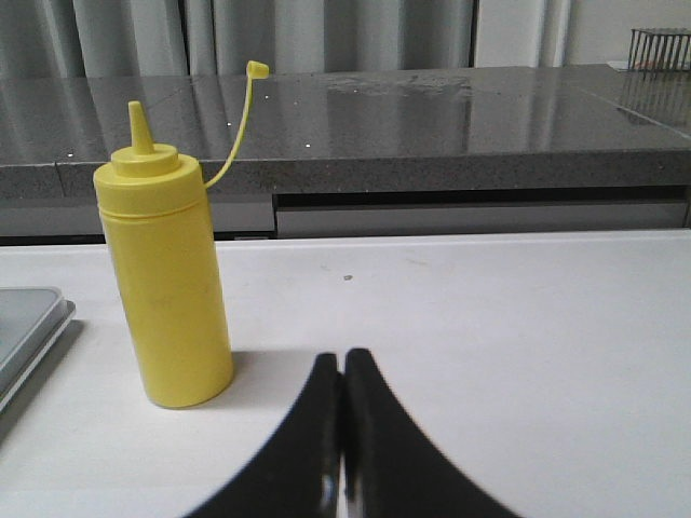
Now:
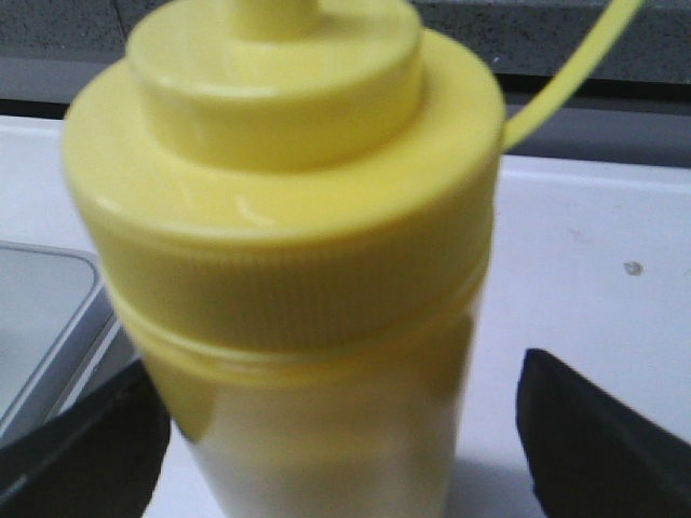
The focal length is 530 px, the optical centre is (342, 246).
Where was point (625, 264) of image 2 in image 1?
[344, 276]
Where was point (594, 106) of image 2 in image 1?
[333, 208]
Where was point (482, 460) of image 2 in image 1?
[260, 351]
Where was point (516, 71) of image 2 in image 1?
[286, 192]
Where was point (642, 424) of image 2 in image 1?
on the gripper
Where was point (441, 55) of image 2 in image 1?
[187, 159]
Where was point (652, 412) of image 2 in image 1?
[342, 326]
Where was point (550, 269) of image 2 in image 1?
[307, 282]
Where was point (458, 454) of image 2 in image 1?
[249, 351]
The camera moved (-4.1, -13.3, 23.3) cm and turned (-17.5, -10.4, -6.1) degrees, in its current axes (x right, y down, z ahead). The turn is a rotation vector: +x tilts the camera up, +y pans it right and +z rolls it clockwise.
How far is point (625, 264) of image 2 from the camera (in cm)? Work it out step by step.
Same point in image 1: (344, 276)
Lens distortion: small
Without the rotation = (344, 276) rotated by (17.5, 10.4, 6.1) degrees = (449, 116)
Disparity in x = 449 − 625 = -176 px
Pixels from centre = 449 − 342 = 107 px
Depth = (focal length × move right − pixels from centre × move ahead) / disparity = (530 × (-4.1) − 107 × 23.3) / (-176) = (-2173 − 2493.1) / (-176) = -4666.1 / (-176) = 26.5 cm
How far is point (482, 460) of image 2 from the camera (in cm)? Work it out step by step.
Same point in image 1: (260, 351)
Lens distortion: small
Without the rotation = (260, 351) rotated by (17.5, 10.4, 6.1) degrees = (356, 183)
Disparity in y = 183 − 460 = -277 px
Pixels from centre = 183 − 246 = -63 px
Depth = (focal length × move down − pixels from centre × move ahead) / disparity = (530 × (-13.3) − (-63) × 23.3) / (-277) = (-7049 − (-1467.9)) / (-277) = -5581.1 / (-277) = 20.1 cm
